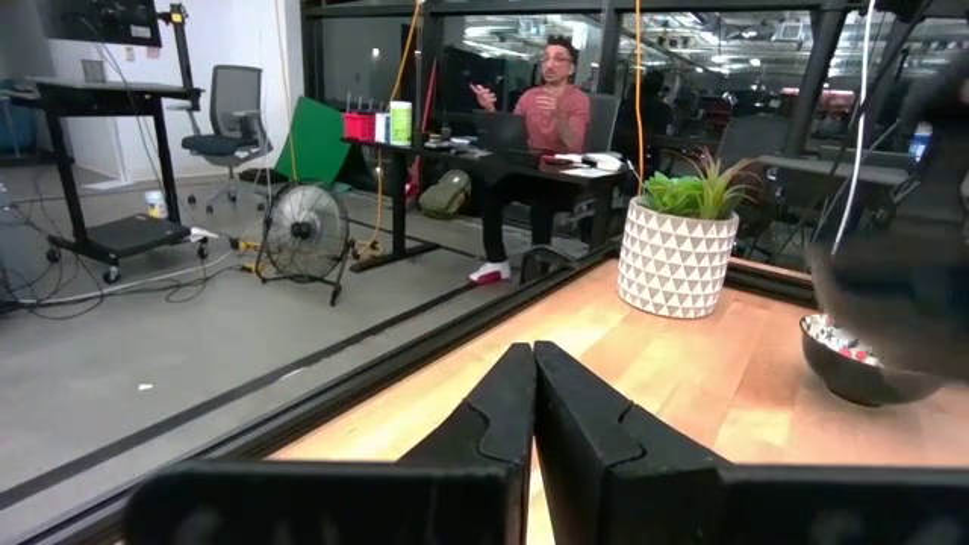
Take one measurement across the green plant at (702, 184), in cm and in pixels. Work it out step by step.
Actual size: about 10.9 cm
Edge pixels: (653, 176), (744, 192)
Apparent size = sqrt((744 - 653)^2 + (192 - 176)^2) = 92 px
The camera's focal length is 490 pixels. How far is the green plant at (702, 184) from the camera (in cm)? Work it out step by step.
Depth = focal length * actual size / apparent size = 490 * 10.9 / 92 = 58.1 cm
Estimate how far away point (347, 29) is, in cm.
379.0
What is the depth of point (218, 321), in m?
2.186
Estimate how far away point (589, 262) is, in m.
0.747
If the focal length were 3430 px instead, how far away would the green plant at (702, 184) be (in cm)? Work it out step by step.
Depth = focal length * actual size / apparent size = 3430 * 10.9 / 92 = 406.4 cm
